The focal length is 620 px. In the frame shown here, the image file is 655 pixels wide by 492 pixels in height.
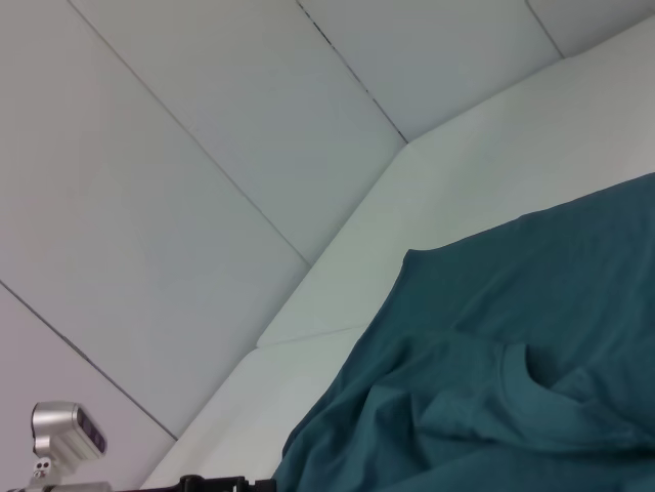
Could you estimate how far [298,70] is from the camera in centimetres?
127.0

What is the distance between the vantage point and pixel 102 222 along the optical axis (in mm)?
984

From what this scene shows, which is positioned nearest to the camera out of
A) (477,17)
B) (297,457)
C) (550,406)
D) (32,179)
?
(550,406)

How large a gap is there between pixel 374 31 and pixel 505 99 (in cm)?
30.8

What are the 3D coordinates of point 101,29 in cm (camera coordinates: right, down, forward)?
(-38.6, -36.7, 104.6)

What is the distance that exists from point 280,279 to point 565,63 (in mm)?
619

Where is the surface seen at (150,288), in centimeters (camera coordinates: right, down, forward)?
(-29.5, 6.4, 100.7)

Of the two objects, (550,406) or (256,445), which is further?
(256,445)

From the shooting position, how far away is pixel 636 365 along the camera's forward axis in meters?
0.408

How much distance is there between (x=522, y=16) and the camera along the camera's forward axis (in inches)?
42.29

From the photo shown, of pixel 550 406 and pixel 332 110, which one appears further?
pixel 332 110

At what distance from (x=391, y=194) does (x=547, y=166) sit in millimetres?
422

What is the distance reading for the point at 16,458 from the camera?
0.844 metres

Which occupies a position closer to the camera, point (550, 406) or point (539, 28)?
point (550, 406)

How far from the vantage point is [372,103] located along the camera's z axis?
1359 millimetres

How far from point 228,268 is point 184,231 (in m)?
0.100

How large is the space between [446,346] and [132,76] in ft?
2.473

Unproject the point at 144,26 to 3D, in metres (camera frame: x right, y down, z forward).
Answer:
(-0.329, -0.390, 1.094)

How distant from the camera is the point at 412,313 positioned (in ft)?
2.336

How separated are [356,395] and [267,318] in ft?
1.630

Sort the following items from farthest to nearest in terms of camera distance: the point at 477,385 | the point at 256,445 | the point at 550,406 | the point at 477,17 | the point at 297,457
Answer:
the point at 477,17 → the point at 256,445 → the point at 297,457 → the point at 477,385 → the point at 550,406

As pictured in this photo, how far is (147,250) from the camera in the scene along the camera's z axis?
1017 mm

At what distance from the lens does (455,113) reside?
127.1 cm
